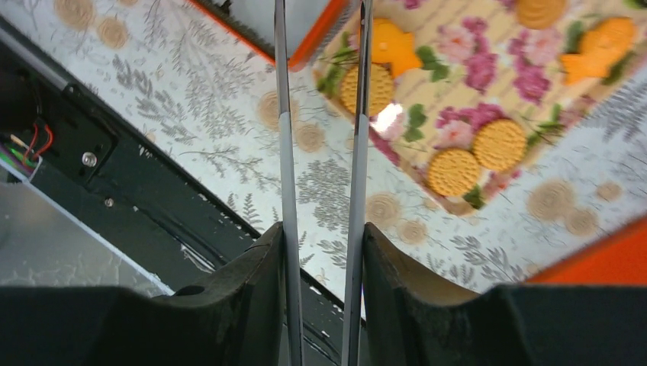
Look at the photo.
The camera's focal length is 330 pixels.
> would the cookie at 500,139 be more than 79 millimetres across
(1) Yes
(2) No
2
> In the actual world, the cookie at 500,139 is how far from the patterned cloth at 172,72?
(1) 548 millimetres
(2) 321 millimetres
2
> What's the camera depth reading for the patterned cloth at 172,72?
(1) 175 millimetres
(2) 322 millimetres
2
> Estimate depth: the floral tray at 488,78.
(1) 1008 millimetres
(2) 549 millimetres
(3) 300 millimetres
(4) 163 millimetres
3
